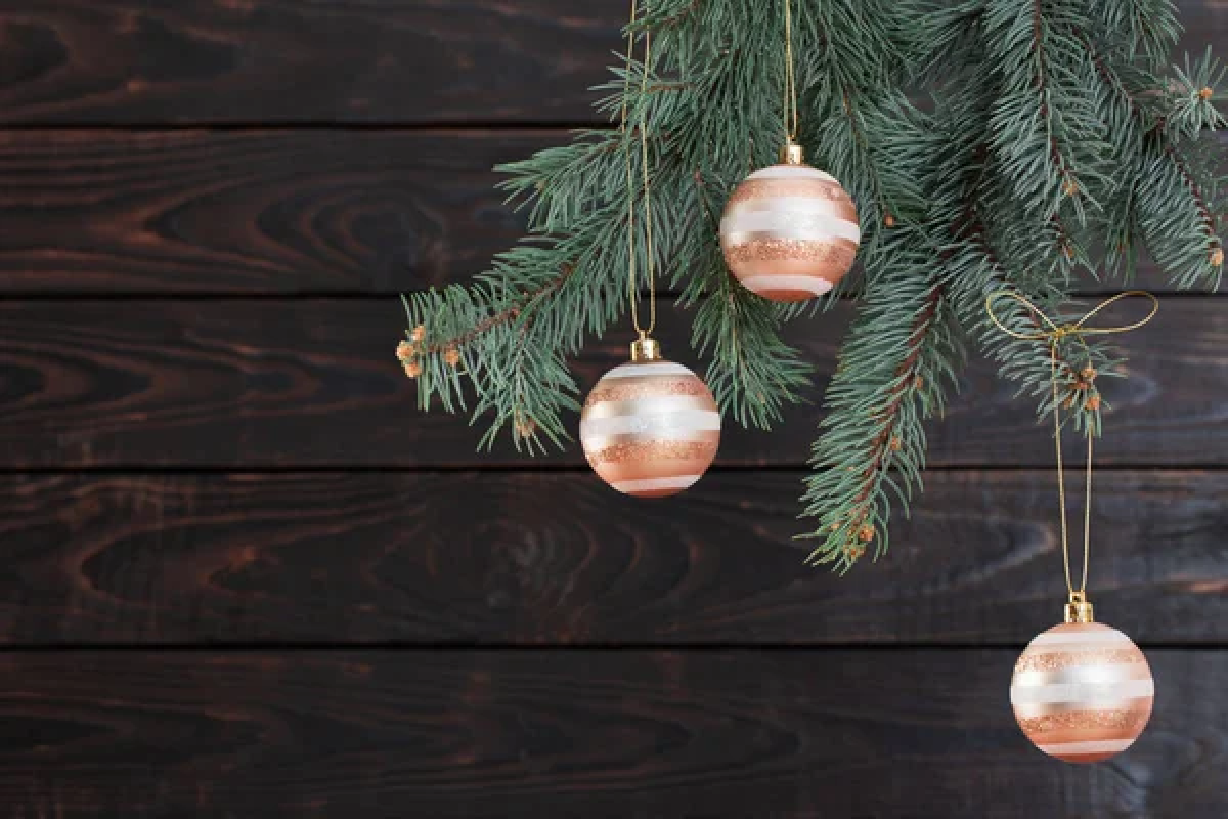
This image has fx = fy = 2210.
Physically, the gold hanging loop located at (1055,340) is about 4.9 inches in length.
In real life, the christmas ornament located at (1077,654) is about 7.2 inches long.
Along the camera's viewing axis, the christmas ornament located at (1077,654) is 36.5 inches out.
